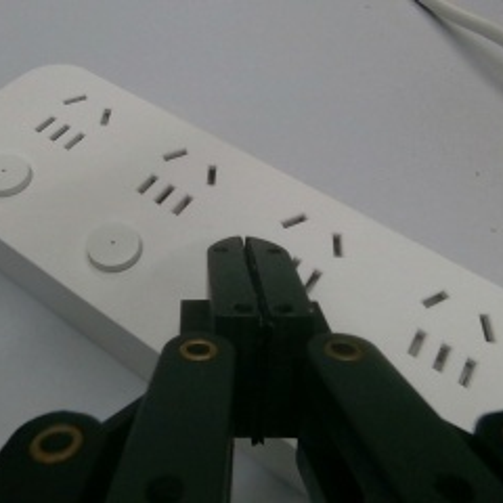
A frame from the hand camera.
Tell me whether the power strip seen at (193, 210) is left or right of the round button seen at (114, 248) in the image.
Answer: right
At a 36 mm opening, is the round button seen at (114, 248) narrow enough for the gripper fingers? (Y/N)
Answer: Y
